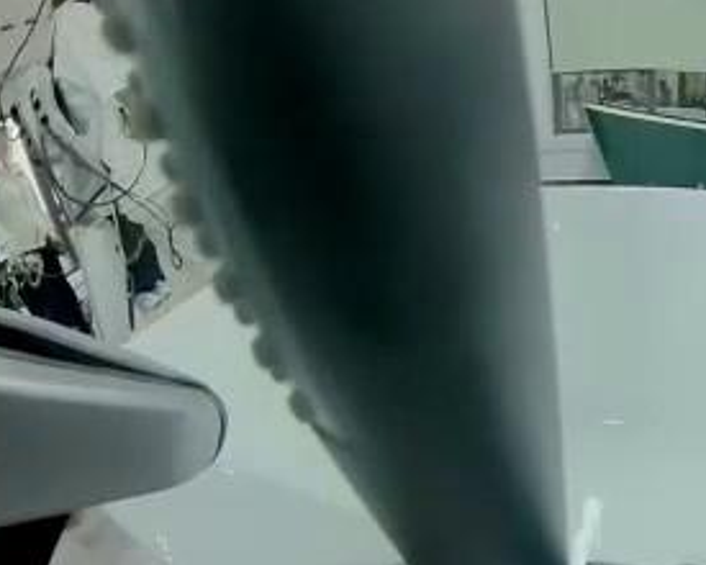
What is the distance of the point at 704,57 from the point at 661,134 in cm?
106.8

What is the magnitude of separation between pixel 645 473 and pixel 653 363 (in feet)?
0.703

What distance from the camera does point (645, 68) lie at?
7.286ft

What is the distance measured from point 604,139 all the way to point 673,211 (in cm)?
194.5

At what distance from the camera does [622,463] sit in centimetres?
52.8

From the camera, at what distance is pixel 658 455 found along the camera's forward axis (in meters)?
0.502

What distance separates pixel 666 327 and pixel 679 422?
202mm

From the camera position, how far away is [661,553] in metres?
0.359

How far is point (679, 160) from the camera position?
1.696m

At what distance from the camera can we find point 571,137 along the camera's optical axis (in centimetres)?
265.6

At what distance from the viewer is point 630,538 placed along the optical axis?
0.407 meters

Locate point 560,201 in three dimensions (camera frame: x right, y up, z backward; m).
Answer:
(0.353, 0.161, -0.638)

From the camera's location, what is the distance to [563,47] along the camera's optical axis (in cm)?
253.2

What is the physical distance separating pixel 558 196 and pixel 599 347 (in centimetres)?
30.1

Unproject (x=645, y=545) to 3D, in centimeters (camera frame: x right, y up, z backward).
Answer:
(42.1, -39.4, -38.3)

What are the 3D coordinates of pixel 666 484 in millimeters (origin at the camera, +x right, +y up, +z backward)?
(511, -328, -448)

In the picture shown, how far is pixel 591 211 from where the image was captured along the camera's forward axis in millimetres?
603
